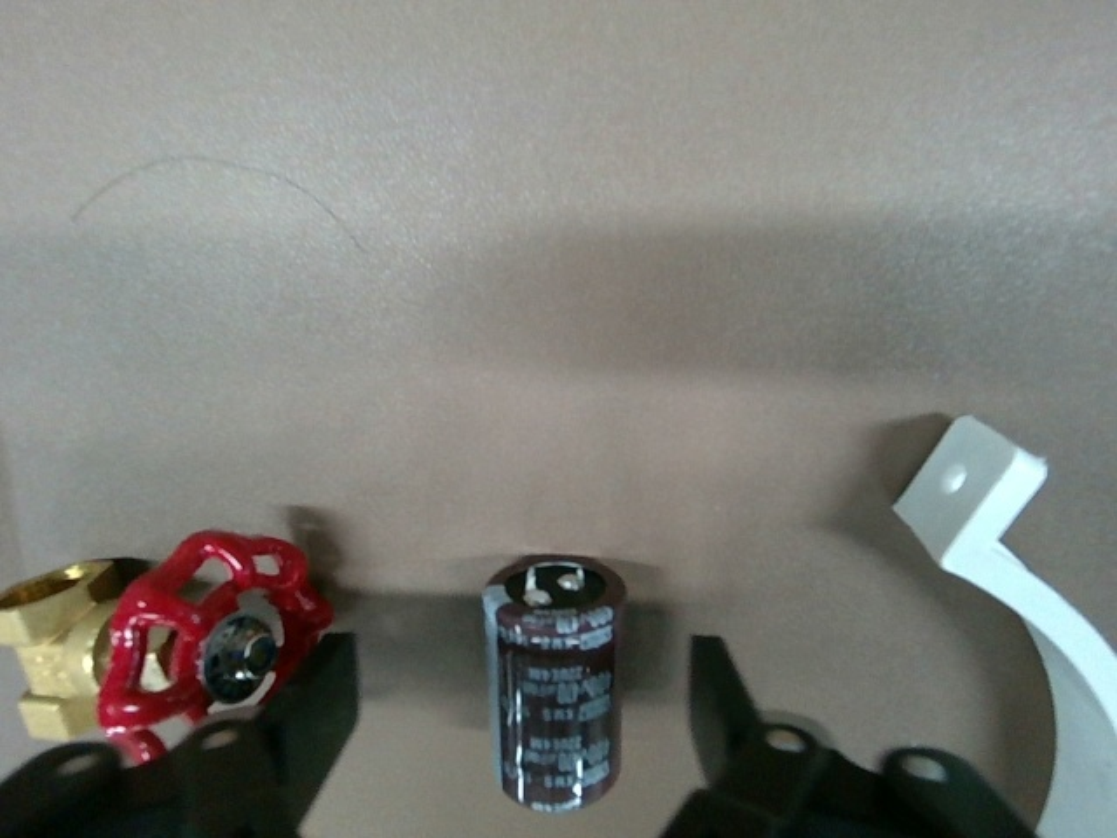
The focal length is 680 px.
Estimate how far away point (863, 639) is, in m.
0.157
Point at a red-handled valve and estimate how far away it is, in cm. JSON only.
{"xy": [208, 622], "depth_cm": 13.0}
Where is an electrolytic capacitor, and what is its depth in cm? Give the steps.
Position in the image: (554, 681)
Opposite edges: (496, 684), (616, 684)
Size in the image = 616 - 496 = 120 px
Actual size ≈ 2.5 cm
Depth = focal length * actual size / size in the image = 680 * 2.5 / 120 = 14.2 cm
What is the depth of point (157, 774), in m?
0.108
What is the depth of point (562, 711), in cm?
13.5
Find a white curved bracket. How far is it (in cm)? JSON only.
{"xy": [1002, 576], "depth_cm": 12.4}
